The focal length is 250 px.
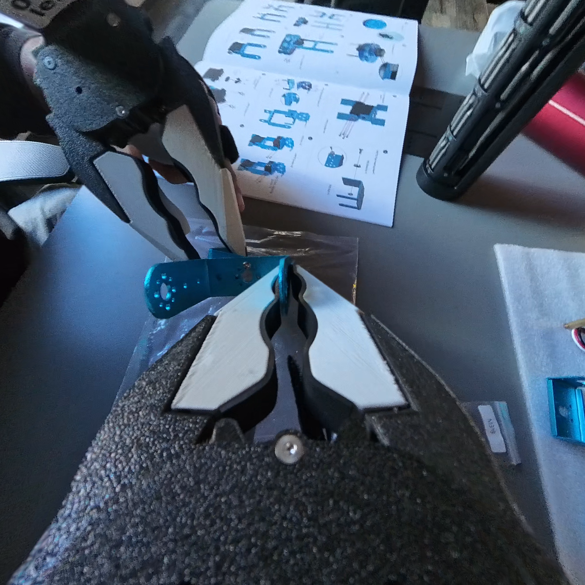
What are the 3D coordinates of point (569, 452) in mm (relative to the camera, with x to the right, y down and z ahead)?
(199, 115, 176)

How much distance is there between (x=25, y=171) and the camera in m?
0.412

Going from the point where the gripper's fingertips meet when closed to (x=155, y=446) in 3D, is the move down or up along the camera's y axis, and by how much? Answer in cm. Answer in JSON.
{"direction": "down", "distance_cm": 5.0}

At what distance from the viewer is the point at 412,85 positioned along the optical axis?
0.334 meters

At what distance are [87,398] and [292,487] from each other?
21.3 cm

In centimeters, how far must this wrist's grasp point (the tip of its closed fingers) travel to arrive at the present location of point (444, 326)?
15.2

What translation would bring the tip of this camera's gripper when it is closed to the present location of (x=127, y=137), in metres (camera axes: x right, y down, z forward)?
(-0.106, -0.085, 0.007)

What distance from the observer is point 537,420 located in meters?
0.184

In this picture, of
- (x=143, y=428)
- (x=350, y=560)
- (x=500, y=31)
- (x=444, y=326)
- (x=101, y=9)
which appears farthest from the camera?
(x=500, y=31)

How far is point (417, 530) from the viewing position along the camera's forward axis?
0.135ft

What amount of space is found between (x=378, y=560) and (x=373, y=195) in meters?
0.280

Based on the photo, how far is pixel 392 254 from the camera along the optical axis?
23.8 centimetres

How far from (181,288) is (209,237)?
0.393 ft

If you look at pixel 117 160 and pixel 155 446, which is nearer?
pixel 155 446

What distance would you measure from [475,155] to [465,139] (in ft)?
0.056

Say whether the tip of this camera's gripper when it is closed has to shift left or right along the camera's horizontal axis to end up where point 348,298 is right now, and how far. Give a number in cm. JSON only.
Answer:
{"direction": "right", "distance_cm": 5.1}

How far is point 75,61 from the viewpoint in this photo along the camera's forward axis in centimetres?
13.8

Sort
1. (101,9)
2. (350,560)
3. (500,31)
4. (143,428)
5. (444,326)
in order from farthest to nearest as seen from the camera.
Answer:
1. (500,31)
2. (444,326)
3. (101,9)
4. (143,428)
5. (350,560)

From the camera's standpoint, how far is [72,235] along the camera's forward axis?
0.783ft

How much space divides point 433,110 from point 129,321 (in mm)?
425

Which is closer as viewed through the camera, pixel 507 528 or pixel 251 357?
pixel 507 528

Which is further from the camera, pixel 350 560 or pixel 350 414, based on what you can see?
pixel 350 414

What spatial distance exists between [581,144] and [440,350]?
28.1 centimetres

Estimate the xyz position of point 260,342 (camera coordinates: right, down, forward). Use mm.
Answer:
(-11, 17, 83)

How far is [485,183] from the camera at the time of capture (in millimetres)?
273

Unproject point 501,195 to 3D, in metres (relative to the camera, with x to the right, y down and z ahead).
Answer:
(0.228, -0.106, 0.267)

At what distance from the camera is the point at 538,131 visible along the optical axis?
0.286 m
